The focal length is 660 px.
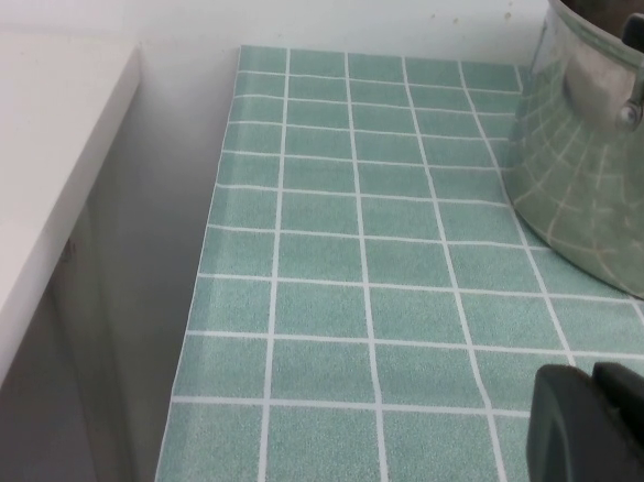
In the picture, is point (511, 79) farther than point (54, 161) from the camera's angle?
Yes

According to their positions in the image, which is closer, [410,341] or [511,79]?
[410,341]

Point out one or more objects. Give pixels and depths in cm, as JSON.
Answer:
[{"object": "white shelf", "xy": [33, 194], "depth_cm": 40.0}]

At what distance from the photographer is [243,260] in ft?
1.209

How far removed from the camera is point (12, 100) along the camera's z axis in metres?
0.481

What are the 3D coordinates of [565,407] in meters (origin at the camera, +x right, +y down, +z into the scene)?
(0.034, 0.023, 0.093)

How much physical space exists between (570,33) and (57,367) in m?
0.629

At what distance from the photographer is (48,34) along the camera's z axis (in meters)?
0.572

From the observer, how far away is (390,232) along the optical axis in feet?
1.310

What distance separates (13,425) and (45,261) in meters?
0.525

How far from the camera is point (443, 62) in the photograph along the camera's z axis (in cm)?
59.6

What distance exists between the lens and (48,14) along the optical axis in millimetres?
566

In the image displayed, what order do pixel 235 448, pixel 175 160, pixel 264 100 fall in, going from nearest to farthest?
pixel 235 448 < pixel 264 100 < pixel 175 160

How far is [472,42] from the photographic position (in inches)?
23.25

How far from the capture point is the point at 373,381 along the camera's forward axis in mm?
309

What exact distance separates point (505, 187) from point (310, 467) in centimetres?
25.0

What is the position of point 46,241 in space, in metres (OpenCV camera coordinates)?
(-0.157, 0.000, 0.383)

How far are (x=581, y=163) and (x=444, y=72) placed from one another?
249mm
